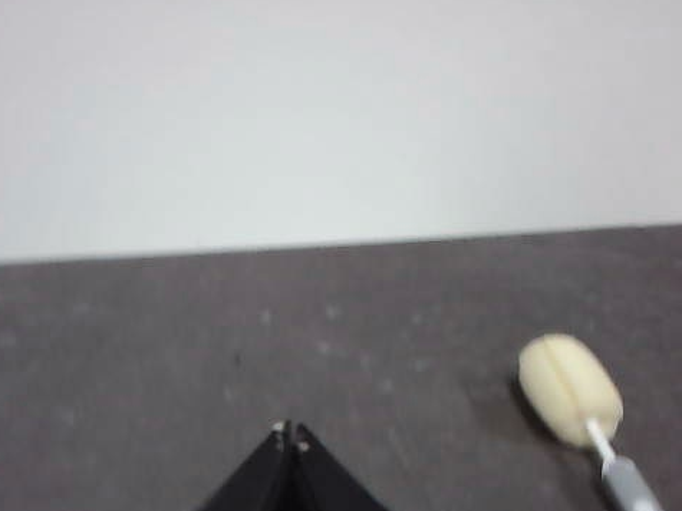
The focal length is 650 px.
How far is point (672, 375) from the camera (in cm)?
51.0
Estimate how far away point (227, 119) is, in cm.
71.2
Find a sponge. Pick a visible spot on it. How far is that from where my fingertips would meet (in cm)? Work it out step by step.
Where the fingertips would meet: pixel (296, 471), depth ≈ 12.3 cm
Sponge: pixel (569, 386), depth ≈ 42.3 cm
Forward = object depth - fingertip depth = 42.3 - 12.3 = 30.0 cm
Right of the fingertips ≈ 17.9 cm
Down from the fingertips ≈ 1.7 cm
Distance = sqrt(forward^2 + right^2 + down^2) = sqrt(30.0^2 + 17.9^2 + 1.7^2) = 35.0 cm
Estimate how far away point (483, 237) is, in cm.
79.2
